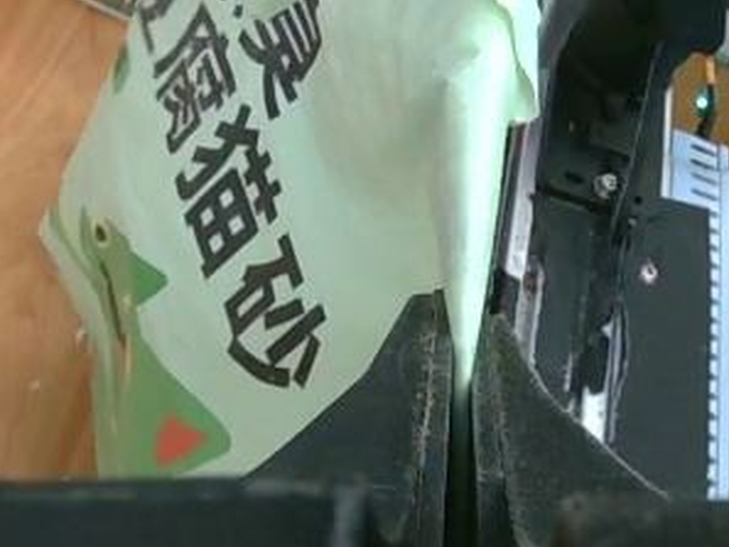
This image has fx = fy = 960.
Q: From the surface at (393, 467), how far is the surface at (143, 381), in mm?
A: approx. 146 mm
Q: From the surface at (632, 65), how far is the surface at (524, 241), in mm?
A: approx. 114 mm
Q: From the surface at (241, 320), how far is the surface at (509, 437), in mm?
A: approx. 107 mm
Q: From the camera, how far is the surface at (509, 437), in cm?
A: approx. 9 cm
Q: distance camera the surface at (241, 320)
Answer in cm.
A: approx. 19 cm
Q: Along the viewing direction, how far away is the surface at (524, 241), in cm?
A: approx. 48 cm
